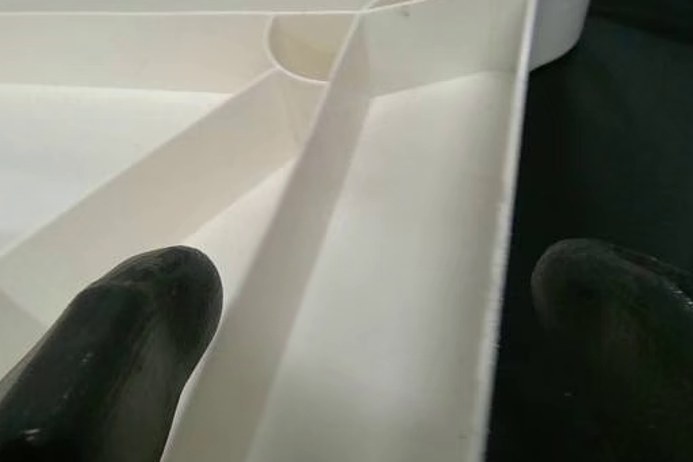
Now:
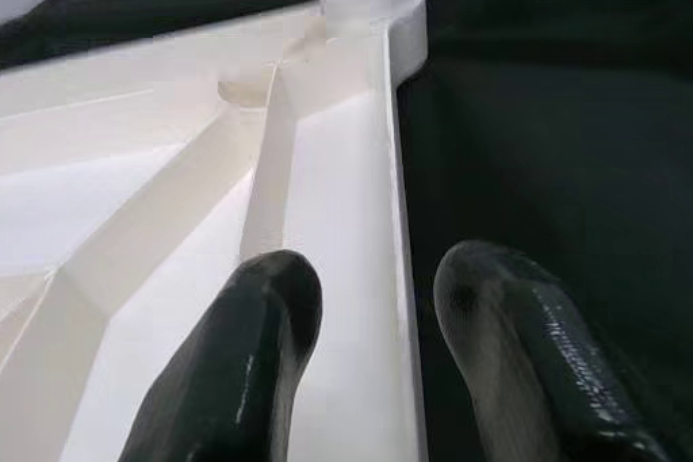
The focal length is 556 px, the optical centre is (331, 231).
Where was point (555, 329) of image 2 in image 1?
on the gripper
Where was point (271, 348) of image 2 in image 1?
on the gripper
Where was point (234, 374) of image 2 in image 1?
on the gripper
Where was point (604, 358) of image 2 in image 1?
on the gripper
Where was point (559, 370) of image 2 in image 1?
on the gripper
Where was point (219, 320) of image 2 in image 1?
on the gripper
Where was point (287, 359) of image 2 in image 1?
on the gripper
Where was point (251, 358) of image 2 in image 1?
on the gripper
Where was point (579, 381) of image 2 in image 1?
on the gripper
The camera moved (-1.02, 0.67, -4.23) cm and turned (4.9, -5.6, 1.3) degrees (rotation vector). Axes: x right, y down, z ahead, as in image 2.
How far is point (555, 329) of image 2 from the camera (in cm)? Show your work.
Match in image 1: it moves with the camera, so can't triangulate
Estimated depth ~ 6.5 cm
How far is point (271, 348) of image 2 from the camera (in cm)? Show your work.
Match in image 1: it moves with the camera, so can't triangulate
Estimated depth ~ 6.7 cm
